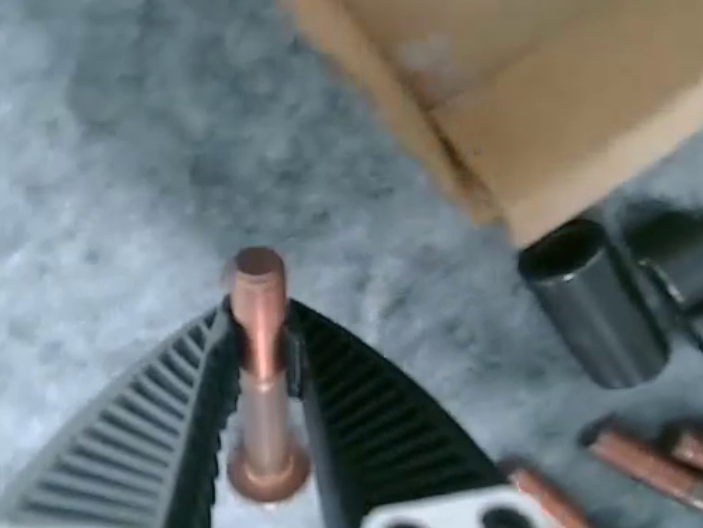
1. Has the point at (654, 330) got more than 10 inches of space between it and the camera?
No.
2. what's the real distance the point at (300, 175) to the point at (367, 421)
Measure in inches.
Roughly 2.2 inches.
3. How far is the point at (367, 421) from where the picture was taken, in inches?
Roughly 3.8 inches.
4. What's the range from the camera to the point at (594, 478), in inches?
Roughly 6.7 inches.
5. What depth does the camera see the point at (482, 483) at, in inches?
Roughly 3.4 inches.
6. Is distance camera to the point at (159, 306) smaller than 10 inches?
Yes.
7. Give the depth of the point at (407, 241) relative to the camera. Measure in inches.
Roughly 5.4 inches.
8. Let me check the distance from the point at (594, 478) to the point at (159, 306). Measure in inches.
Roughly 4.7 inches.
